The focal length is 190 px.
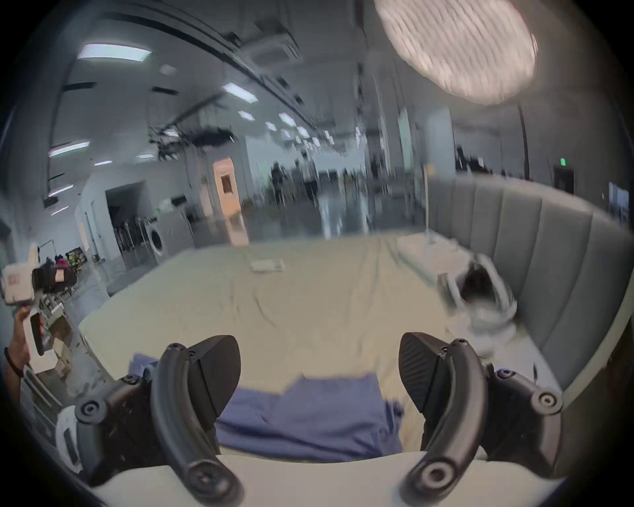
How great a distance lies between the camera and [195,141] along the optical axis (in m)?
5.422

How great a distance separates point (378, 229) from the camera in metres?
2.849

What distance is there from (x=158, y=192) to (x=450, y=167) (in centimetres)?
828.1

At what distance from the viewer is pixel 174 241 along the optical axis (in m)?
2.378

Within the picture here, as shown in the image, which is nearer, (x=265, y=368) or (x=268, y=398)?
(x=268, y=398)

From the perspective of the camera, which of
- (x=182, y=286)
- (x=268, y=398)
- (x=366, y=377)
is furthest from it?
(x=182, y=286)

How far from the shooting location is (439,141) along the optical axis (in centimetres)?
217.5

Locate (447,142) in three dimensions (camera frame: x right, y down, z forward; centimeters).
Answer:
(185.1, -158.0, 194.3)

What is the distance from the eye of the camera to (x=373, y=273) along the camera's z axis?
0.725 m

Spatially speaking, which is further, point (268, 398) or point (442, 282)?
point (442, 282)

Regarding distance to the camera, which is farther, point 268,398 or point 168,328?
point 168,328

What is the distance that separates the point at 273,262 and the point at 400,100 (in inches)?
254.49

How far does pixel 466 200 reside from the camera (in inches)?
22.79

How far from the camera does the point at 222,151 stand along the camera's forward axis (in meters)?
6.068

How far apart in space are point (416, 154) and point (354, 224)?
2.057 m

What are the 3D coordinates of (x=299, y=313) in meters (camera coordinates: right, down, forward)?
(-0.055, 0.187, 0.566)

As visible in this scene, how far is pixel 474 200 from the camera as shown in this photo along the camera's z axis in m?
0.528

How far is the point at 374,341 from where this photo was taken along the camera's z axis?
0.427 meters

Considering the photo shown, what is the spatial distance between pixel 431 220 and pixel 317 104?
673.3cm

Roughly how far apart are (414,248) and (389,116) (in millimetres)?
5904

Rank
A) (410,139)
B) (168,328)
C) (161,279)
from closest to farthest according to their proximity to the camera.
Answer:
(168,328) < (161,279) < (410,139)

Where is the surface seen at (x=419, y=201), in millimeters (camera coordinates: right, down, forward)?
(2360, -1199, 3820)

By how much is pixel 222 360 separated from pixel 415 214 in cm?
399.8
